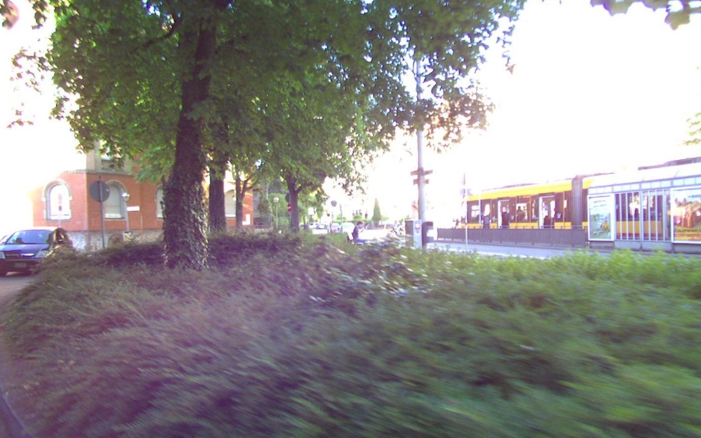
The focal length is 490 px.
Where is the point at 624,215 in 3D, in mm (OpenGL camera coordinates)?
(10704, 125, -19175)

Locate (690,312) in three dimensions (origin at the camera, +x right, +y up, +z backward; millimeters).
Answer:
(2555, -687, -3679)

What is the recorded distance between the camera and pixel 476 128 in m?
10.3

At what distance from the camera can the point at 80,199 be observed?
3264cm

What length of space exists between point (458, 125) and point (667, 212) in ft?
37.0

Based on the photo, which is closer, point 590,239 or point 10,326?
point 10,326

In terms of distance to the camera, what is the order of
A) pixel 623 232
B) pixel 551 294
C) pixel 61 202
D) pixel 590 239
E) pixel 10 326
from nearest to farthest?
pixel 551 294
pixel 10 326
pixel 623 232
pixel 590 239
pixel 61 202

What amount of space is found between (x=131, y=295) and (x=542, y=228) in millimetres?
25487

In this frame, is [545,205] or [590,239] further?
[545,205]

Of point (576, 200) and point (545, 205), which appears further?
point (545, 205)

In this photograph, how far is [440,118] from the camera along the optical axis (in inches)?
424

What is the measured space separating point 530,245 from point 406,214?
53465 millimetres

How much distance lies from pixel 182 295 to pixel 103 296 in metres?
1.01

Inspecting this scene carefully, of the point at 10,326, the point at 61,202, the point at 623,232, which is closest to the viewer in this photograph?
the point at 10,326

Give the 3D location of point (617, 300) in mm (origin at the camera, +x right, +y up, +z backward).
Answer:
(2327, -691, -4263)

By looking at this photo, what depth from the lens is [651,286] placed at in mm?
4944

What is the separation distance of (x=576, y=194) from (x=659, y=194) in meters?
7.01

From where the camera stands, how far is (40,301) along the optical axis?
255 inches

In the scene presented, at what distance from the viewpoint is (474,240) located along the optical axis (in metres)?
30.0

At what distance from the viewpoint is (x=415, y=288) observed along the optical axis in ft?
17.3

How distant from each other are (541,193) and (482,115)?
1865 centimetres

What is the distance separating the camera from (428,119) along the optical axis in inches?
425

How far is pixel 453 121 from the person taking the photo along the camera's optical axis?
10908 mm
